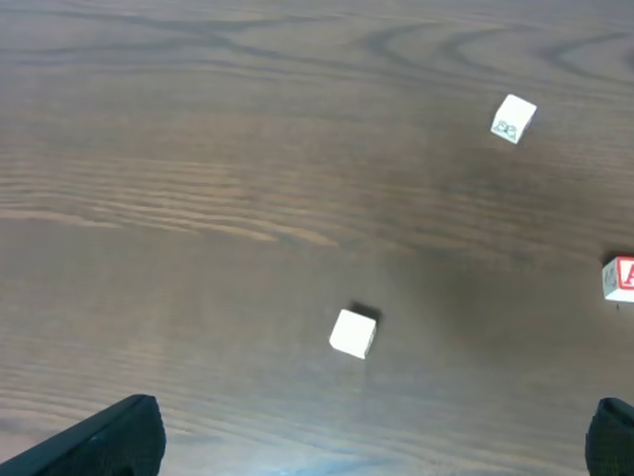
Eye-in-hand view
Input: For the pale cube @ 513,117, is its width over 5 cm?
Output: no
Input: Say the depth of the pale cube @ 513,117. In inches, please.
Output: 17.7
